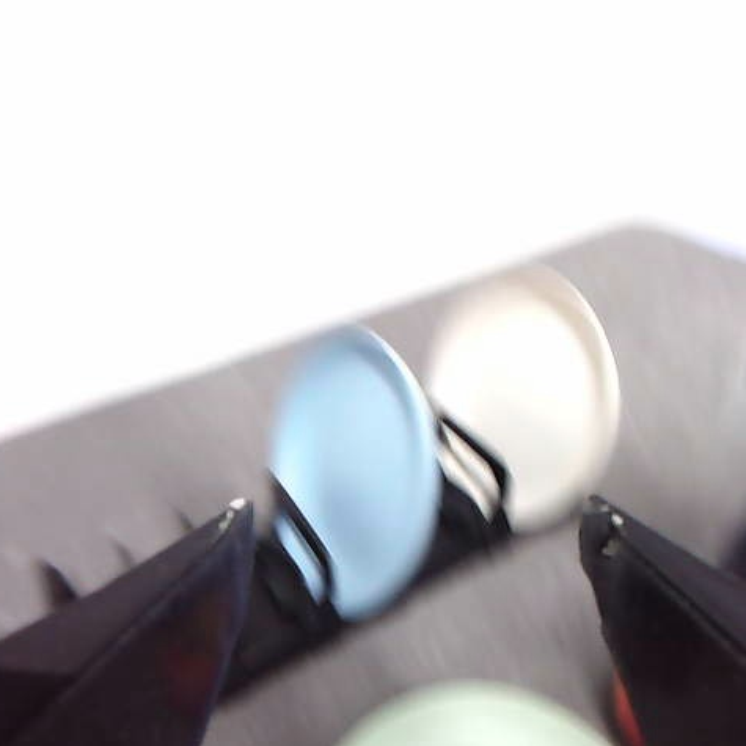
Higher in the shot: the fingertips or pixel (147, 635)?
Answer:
the fingertips
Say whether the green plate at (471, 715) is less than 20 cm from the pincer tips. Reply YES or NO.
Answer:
NO
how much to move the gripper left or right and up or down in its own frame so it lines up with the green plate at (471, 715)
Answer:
right 3.4 cm; down 29.0 cm
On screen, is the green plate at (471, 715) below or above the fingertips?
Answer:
below
